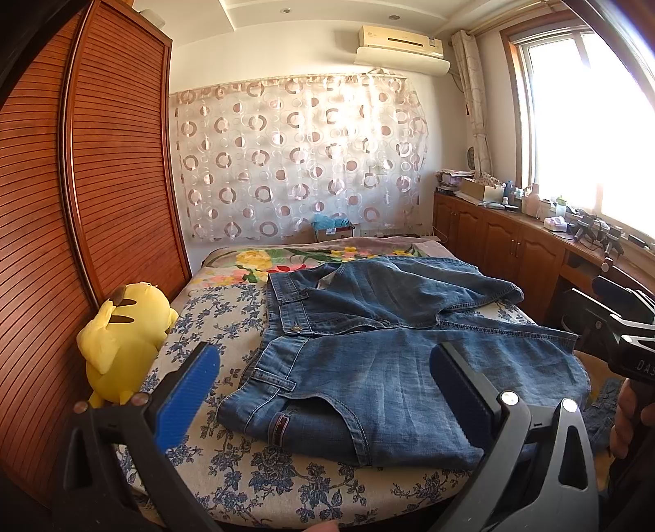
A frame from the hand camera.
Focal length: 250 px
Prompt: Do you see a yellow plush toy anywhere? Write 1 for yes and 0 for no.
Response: 1

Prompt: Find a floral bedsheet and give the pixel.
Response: (230, 339)

